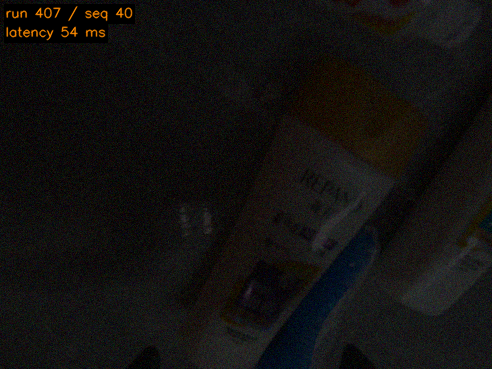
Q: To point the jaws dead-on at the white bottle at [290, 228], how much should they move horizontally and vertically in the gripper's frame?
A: right 0.01 m, up 0.05 m
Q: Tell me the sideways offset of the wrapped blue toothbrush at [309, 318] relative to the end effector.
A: right 0.03 m
